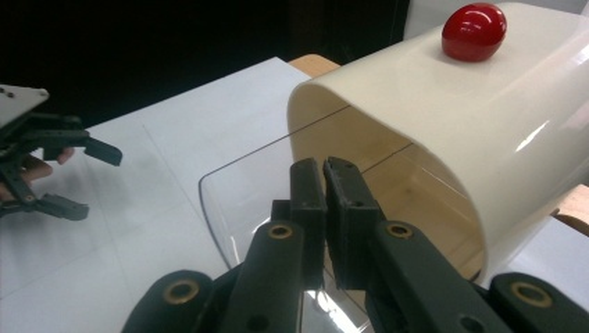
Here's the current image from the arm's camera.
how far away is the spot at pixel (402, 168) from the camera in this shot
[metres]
Depth: 0.311 m.

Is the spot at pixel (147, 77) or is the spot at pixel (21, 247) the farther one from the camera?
The spot at pixel (147, 77) is the farther one.

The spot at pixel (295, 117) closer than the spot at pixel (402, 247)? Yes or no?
No

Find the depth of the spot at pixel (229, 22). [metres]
It's roughly 0.909 m from the lens.

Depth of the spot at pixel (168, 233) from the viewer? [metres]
Roughly 0.336 m from the viewpoint.

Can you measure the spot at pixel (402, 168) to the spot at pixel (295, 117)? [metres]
0.173 m

